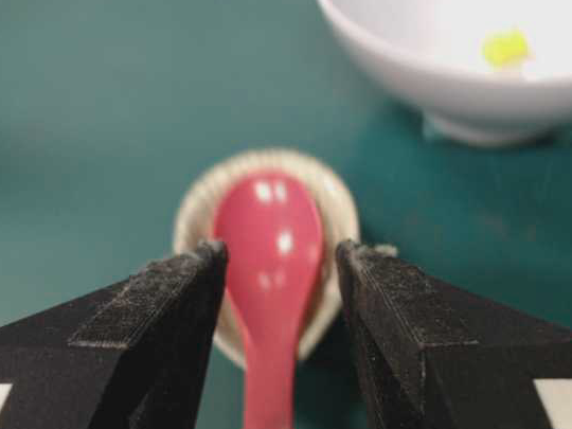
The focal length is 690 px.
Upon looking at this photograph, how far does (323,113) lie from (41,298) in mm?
143

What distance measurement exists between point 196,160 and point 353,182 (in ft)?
0.23

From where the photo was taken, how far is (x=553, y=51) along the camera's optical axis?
0.30m

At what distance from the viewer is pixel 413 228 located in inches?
10.26

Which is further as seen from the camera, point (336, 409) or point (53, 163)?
point (53, 163)

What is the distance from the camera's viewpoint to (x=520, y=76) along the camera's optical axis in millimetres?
213

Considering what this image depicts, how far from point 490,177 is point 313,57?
114 millimetres

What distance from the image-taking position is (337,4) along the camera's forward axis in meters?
0.27

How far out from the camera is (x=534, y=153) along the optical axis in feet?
0.92

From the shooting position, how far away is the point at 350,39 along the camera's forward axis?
23.9 centimetres

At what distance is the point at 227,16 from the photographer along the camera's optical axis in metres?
0.37

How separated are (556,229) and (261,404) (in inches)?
5.37

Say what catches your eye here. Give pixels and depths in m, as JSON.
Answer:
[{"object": "bowl", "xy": [468, 91], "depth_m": 0.220}, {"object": "spoon", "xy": [274, 248], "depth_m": 0.228}]

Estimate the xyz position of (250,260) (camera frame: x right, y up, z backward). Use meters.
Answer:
(-0.012, -0.015, -0.225)

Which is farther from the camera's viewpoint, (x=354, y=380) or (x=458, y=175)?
(x=458, y=175)

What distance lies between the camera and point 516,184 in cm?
27.0

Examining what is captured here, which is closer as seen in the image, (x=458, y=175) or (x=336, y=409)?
(x=336, y=409)

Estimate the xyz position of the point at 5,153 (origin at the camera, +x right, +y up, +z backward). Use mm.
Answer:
(-128, 28, -317)
